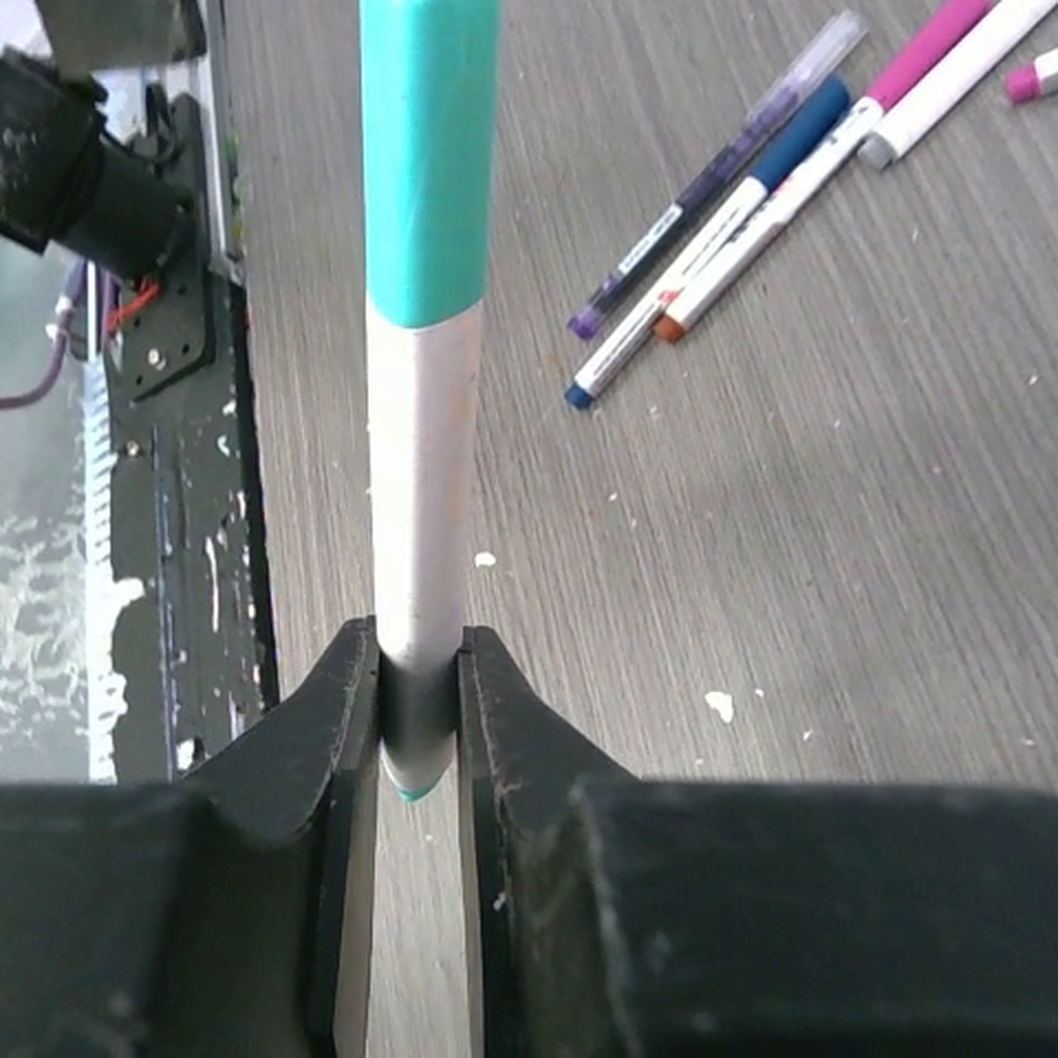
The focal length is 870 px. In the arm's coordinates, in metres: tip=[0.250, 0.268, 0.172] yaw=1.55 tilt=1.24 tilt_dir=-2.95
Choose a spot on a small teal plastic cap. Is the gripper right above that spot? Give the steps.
Small teal plastic cap: at (428, 49)
Spot straight below the gripper: (692, 722)
Offset right in the picture ≈ 0.050 m (measured in the arm's xy plane; from this camera angle, the point appears left of the landing spot)
Offset up in the picture ≈ 0.031 m
Picture right, in the arm's axes = (cos(yaw), sin(yaw)) = (cos(1.55), sin(1.55)) = (0.021, 1.000)
Picture up, in the arm's axes = (-sin(yaw), cos(yaw)) = (-1.000, 0.021)
Move = offset right × picture right + offset up × picture up = 0.050 × (0.021, 1.000) + 0.031 × (-1.000, 0.021) = (-0.030, 0.051) m
New position = tip + move = (0.250, 0.268) + (-0.030, 0.051) = (0.220, 0.319) m
Distance to move = √((-0.030)² + 0.051²) = 0.059 m
Lined up (within 0.02 m)? 0.059 ≥ 0.02, so no
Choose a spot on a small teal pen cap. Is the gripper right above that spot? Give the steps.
Small teal pen cap: at (814, 120)
Spot straight below the gripper: (692, 722)
Offset right in the picture ≈ 0.065 m
Offset up in the picture ≈ 0.196 m
Picture right, in the arm's axes = (cos(yaw), sin(yaw)) = (cos(1.55), sin(1.55)) = (0.021, 1.000)
Picture up, in the arm's axes = (-sin(yaw), cos(yaw)) = (-1.000, 0.021)
Move = offset right × picture right + offset up × picture up = 0.065 × (0.021, 1.000) + 0.196 × (-1.000, 0.021) = (-0.195, 0.069) m
New position = tip + move = (0.250, 0.268) + (-0.195, 0.069) = (0.055, 0.337) m
Distance to move = √((-0.195)² + 0.069²) = 0.207 m
Lined up (within 0.02 m)? 0.207 ≥ 0.02, so no
